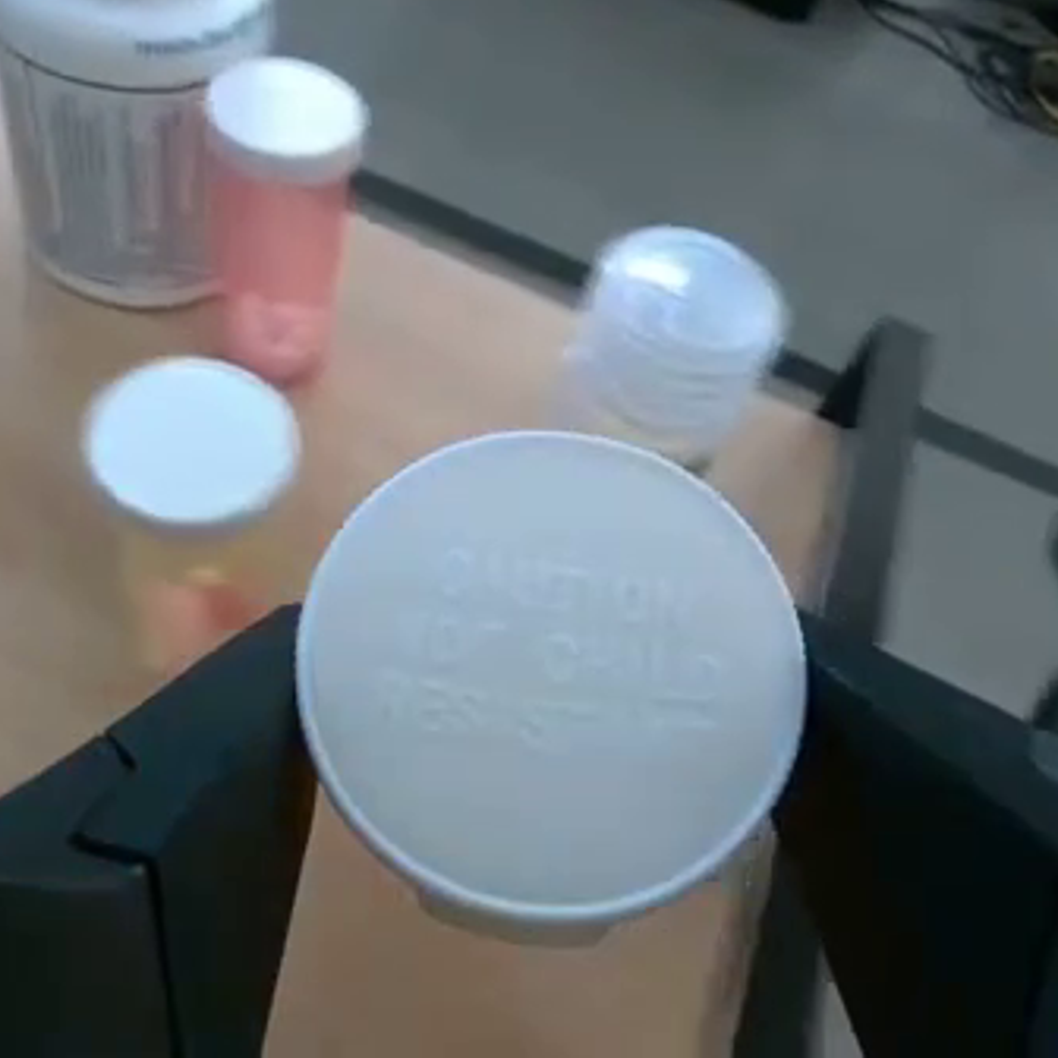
Which image half, right or left, should the arm drop a lid in so it is on the other side from the small pinkish medicine bottle located at column 284, row 111? Answer: right
For someone being photographed and looking back at this camera, is the small pinkish medicine bottle located at column 284, row 111 on their right or left? Answer: right
